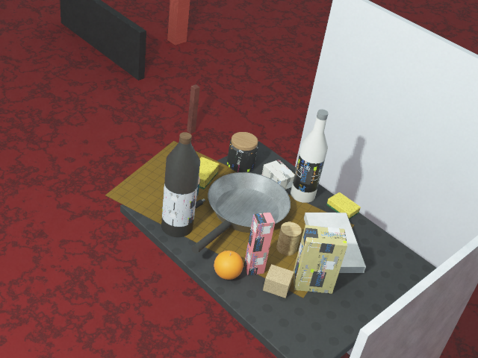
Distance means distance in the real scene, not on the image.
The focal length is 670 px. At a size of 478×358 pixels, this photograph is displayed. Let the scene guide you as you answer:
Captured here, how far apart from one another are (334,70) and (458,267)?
0.899 meters

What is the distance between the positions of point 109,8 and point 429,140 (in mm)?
2632

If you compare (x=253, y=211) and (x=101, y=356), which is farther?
(x=101, y=356)

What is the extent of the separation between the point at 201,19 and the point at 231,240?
3303 mm

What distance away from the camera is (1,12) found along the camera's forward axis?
4.577 m

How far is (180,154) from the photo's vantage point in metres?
1.685

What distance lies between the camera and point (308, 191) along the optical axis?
6.538 feet

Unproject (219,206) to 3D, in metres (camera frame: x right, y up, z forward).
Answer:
(-0.057, -0.079, 1.953)

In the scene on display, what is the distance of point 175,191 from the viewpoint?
1736 mm

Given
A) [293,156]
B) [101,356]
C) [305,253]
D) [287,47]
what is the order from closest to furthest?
[305,253] < [101,356] < [293,156] < [287,47]

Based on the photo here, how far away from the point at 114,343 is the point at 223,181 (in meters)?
0.987

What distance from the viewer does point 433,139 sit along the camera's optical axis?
2034mm

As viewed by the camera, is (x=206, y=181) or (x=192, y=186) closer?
(x=192, y=186)

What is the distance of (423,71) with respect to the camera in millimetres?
1973

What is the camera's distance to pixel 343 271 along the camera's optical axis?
1808 mm

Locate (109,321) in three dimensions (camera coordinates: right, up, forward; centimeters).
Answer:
(-51.9, -57.0, 269.5)

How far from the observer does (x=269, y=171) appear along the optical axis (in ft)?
6.725
